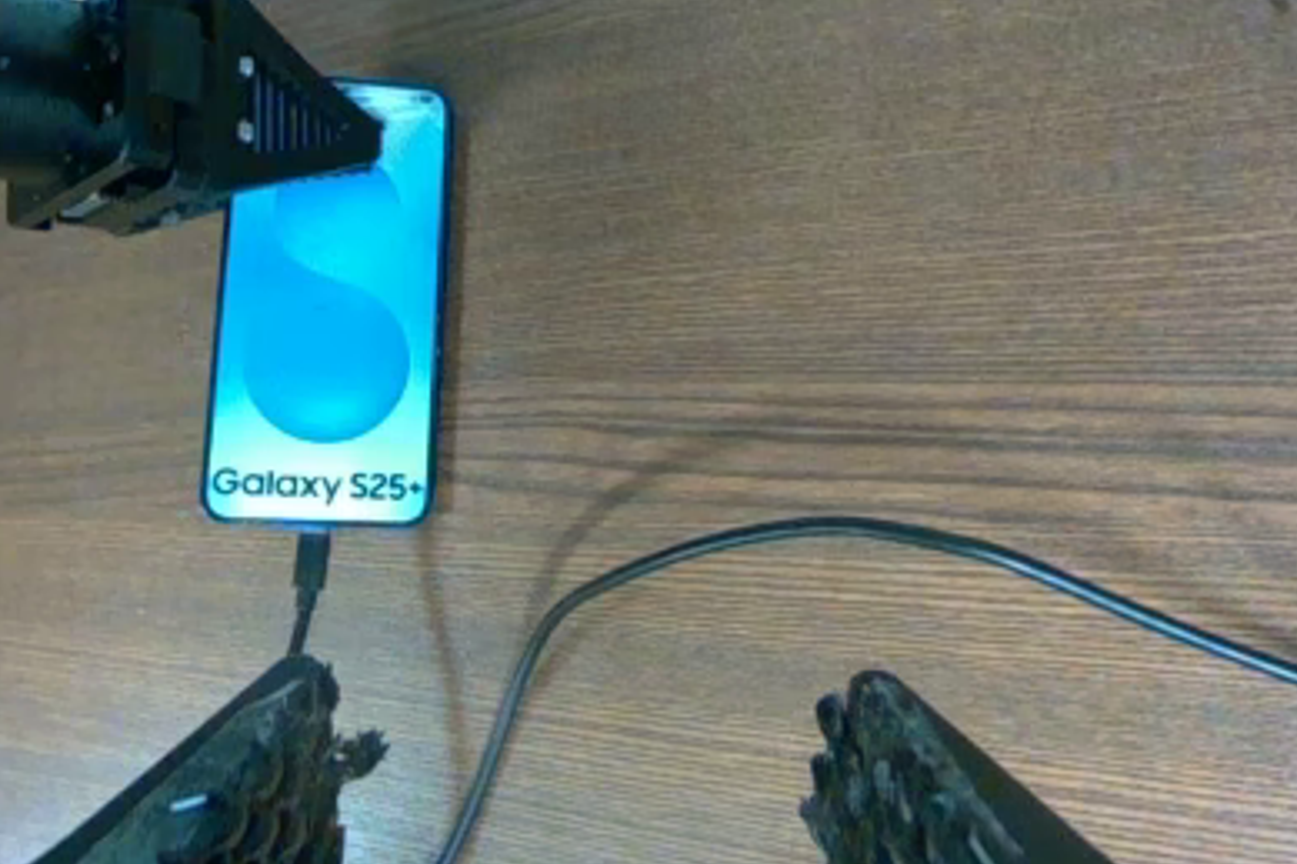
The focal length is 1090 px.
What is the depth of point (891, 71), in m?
0.325
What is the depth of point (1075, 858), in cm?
6.2
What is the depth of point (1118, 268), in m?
0.285
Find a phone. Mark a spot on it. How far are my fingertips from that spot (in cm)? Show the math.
Where the fingertips would meet: pixel (591, 718), depth ≈ 9.5 cm
Phone: pixel (331, 268), depth ≈ 37.2 cm
Forward = object depth - fingertip depth = 37.2 - 9.5 = 27.7 cm
Right of the fingertips ≈ -9.0 cm
Down from the fingertips ≈ -5.3 cm
Distance = sqrt(forward^2 + right^2 + down^2) = sqrt(27.7^2 + (-9.0)^2 + (-5.3)^2) = 29.6 cm
